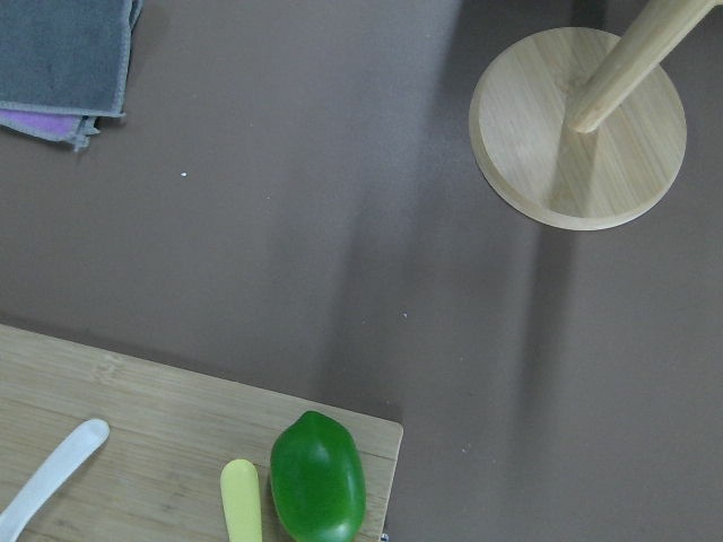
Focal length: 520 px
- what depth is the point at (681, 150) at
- 0.360 metres or so.
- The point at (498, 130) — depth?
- It's roughly 0.361 metres from the lens.
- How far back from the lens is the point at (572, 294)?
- Somewhere near 0.349 metres.
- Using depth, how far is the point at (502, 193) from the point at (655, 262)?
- I'd say 0.113 metres.
